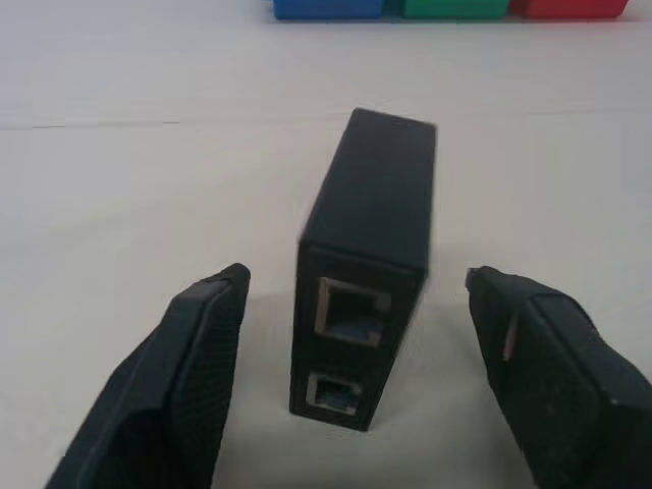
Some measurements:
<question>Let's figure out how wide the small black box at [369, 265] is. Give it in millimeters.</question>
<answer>That'd be about 21 mm.</answer>
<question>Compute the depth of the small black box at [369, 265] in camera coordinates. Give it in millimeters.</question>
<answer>Estimated at 64 mm.</answer>
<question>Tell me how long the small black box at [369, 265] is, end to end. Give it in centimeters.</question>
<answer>I make the small black box at [369, 265] about 7.5 cm.</answer>
